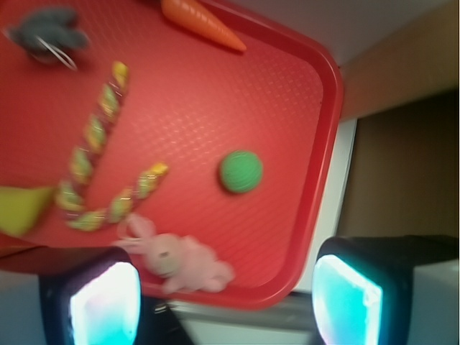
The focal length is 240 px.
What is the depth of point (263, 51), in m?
0.26
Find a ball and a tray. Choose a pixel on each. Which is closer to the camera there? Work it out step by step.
Ball: at (241, 168), depth ≈ 22.2 cm
Tray: at (203, 100), depth ≈ 24.5 cm
Comparison: 22.2 < 24.5
Closer to the camera: ball
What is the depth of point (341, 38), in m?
0.24
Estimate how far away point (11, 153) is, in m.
0.20
